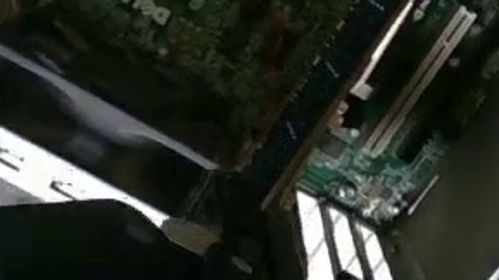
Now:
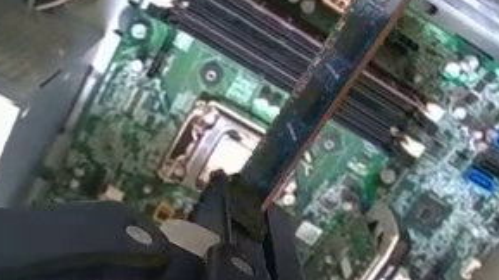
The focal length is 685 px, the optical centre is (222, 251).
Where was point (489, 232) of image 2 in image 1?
out of view
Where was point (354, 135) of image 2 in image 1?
out of view
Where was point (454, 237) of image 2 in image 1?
out of view
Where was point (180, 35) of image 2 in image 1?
out of view
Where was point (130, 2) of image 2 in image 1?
out of view
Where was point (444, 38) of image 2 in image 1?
out of view
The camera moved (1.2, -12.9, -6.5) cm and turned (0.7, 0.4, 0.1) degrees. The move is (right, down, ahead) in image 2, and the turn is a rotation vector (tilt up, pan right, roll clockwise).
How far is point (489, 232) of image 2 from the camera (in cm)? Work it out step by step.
Same point in image 1: out of view, so can't triangulate
Estimated depth ≈ 39.9 cm
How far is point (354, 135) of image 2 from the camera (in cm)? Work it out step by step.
Same point in image 1: out of view, so can't triangulate
Estimated depth ≈ 37.6 cm
